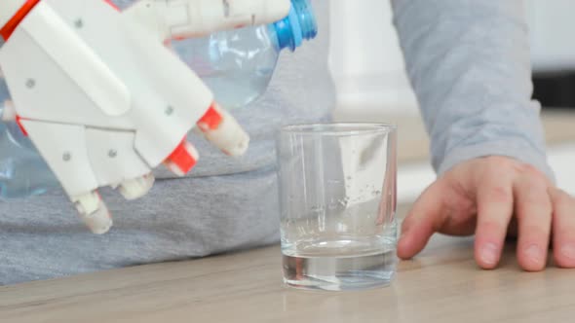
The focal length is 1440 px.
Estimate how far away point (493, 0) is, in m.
1.27
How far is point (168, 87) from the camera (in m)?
0.80
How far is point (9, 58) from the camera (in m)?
0.79
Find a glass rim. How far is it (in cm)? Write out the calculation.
Pixel: (339, 128)
Opposite edges: (280, 129), (397, 127)
Span in pixels = √((397 - 280)² + (129 - 127)²) = 117 px
True span ≈ 7.8 cm
Depth = focal length · true span / span in pixels = 1440 · 7.8 / 117 = 96.0 cm
